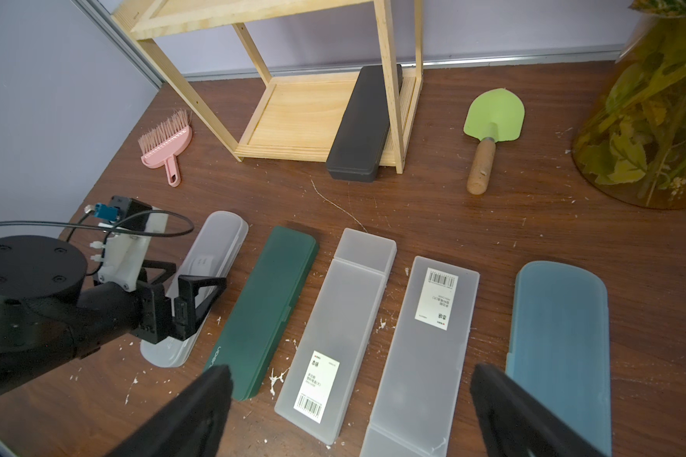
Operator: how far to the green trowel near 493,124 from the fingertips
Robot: around 0.402 m
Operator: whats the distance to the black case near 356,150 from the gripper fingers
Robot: around 0.321 m
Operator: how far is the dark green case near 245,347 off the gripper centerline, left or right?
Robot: left: 0.120 m
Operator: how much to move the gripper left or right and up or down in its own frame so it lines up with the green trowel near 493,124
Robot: right: 0.214 m; up: 0.051 m
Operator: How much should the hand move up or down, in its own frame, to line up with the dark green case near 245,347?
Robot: down: 0.173 m
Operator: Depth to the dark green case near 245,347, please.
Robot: around 0.321 m
